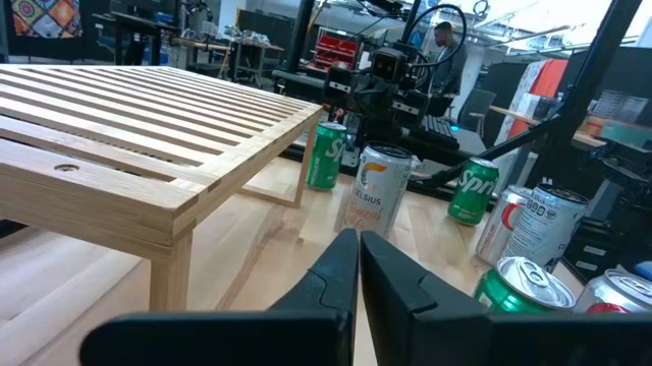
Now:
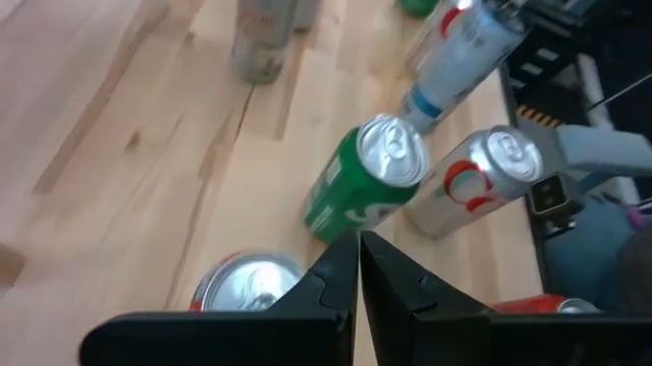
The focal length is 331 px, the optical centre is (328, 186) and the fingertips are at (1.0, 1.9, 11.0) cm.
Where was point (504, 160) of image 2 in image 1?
[642, 296]
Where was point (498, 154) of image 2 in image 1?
[633, 292]
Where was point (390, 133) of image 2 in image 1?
[526, 267]
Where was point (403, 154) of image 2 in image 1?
[546, 283]
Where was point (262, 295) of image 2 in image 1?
out of view
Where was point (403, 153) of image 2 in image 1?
[545, 282]
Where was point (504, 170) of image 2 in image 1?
[649, 303]
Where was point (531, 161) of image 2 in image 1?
out of view
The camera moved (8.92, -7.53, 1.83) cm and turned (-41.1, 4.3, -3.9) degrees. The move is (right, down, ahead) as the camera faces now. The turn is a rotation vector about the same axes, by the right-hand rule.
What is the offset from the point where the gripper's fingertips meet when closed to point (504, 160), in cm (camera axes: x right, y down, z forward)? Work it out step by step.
Same point in image 1: (642, 296)
Lens distortion: small
Corrected for the turn = (642, 296) rotated by (41.1, -4.3, 3.9) degrees = (601, 69)
Disparity in x = 601 − 504 = 97 px
Pixels from centre = 601 − 328 = 273 px
Depth = (focal length × move right − pixels from centre × move ahead) / disparity = (331 × 8.92 − 273 × 1.83) / 97 = (2952.52 − 499.59) / 97 = 2452.93 / 97 = 25.3 cm
Right of the camera = (x − centre x) × depth / focal length = (504 − 328) × 25.3 / 331 = 13.5 cm
Down from the camera = (y − centre y) × depth / focal length = (160 − 186) × 25.3 / 331 = -2.0 cm
Offset = (right, down, depth) − fingertips = (13.5, -2.0, 25.3) − (1.0, 1.9, 11.0) = (12.5, -3.9, 14.3) cm
Between the fingers? no
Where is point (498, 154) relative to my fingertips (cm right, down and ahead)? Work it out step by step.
Same point in image 1: (633, 292)
Lens distortion: small
Corrected for the turn = (633, 292) rotated by (41.1, -4.3, 3.9) degrees = (595, 64)
Disparity in x = 595 − 498 = 97 px
Pixels from centre = 595 − 328 = 267 px
Depth = (focal length × move right − pixels from centre × move ahead) / disparity = (331 × 8.92 − 267 × 1.83) / 97 = (2952.52 − 488.61) / 97 = 2463.91 / 97 = 25.4 cm
Right of the camera = (x − centre x) × depth / focal length = (498 − 328) × 25.4 / 331 = 13.0 cm
Down from the camera = (y − centre y) × depth / focal length = (154 − 186) × 25.4 / 331 = -2.5 cm
Offset = (right, down, depth) − fingertips = (13.0, -2.5, 25.4) − (1.0, 1.9, 11.0) = (12.0, -4.4, 14.4) cm
Between the fingers? no
